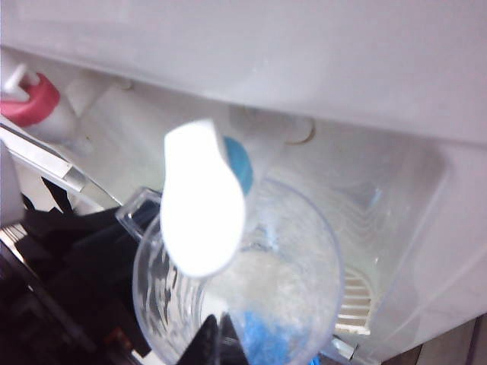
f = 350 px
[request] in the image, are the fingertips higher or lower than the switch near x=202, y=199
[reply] In the image, the fingertips appear lower than the switch near x=202, y=199.
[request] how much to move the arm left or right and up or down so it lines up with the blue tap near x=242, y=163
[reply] You point straight at the blue tap near x=242, y=163 after moving 0.6 cm to the right and 2.9 cm up.
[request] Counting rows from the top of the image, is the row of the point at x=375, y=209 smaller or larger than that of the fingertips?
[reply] The row number is smaller for the point at x=375, y=209.
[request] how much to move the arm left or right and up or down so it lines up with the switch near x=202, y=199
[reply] You point straight at the switch near x=202, y=199 after moving 0.2 cm to the left and 3.7 cm up.
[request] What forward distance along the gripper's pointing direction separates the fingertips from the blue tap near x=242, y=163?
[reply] The approach-axis offset between the TCP and the blue tap near x=242, y=163 is 3.6 cm.
